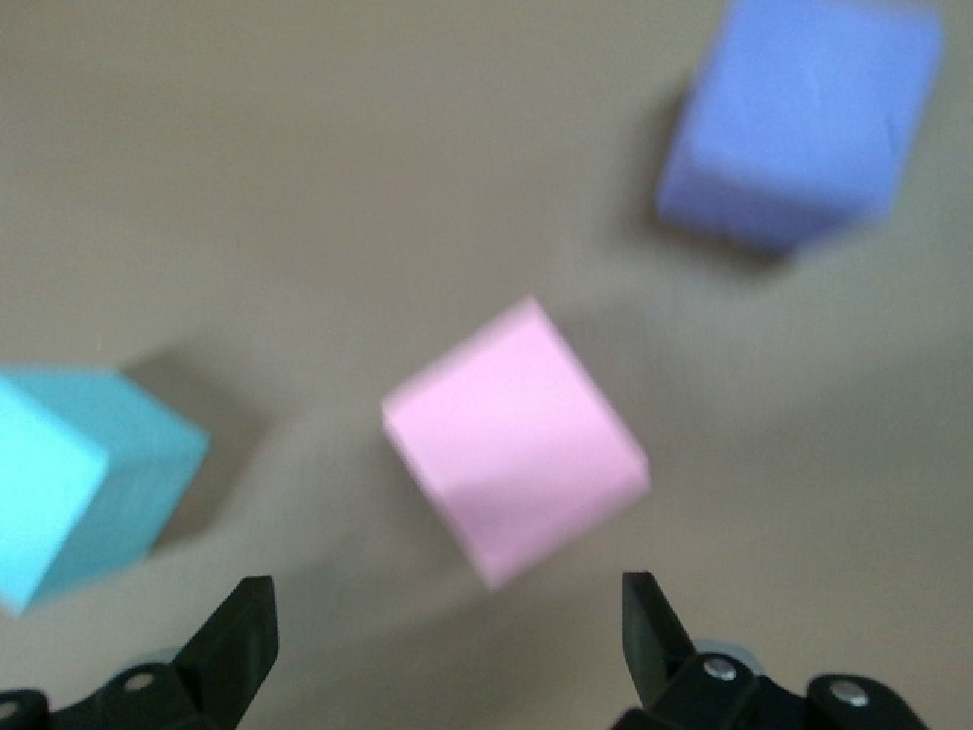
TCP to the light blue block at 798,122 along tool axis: 2 cm
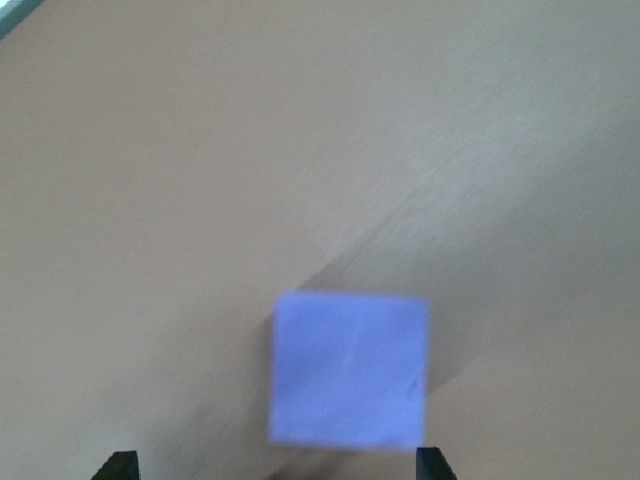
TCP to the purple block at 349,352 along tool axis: 2 cm
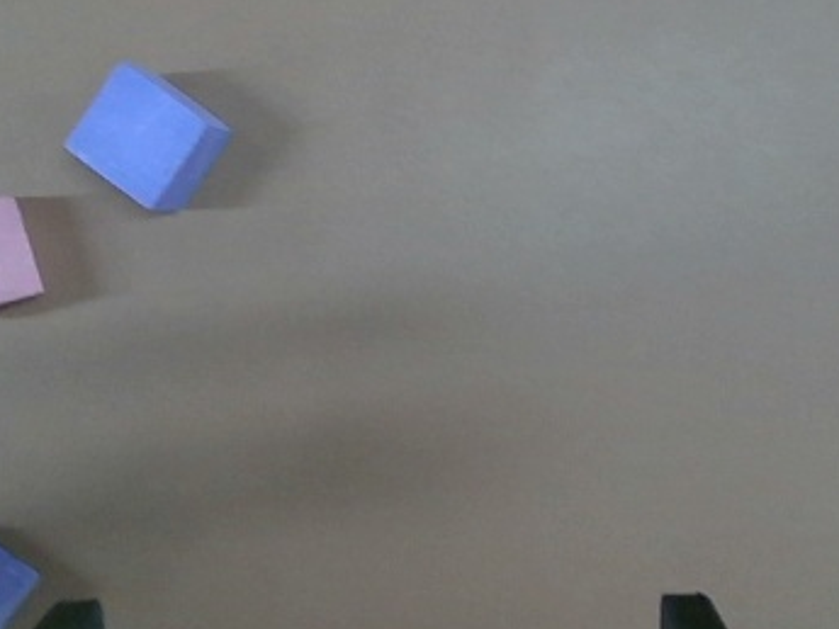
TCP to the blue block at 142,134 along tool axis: 36 cm
